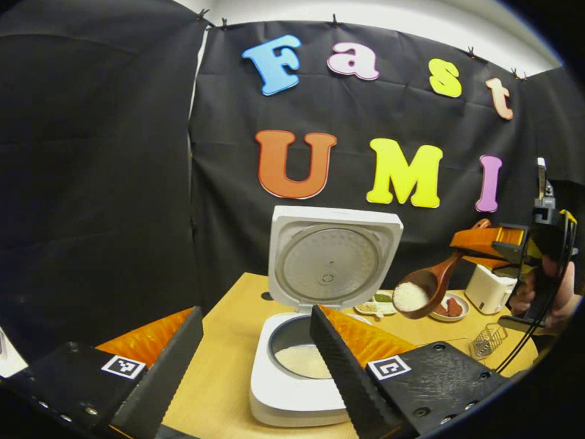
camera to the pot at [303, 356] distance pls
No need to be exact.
39 centimeters.

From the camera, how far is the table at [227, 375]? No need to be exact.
38 centimeters.

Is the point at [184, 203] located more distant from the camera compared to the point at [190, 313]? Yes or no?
Yes.

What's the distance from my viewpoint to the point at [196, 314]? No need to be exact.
13 centimeters.

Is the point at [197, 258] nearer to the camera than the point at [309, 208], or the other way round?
The point at [309, 208].

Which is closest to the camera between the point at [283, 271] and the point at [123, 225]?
The point at [283, 271].

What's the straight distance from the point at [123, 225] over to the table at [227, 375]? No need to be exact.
61 centimeters.

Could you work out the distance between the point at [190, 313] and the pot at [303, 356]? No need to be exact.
36 centimeters.

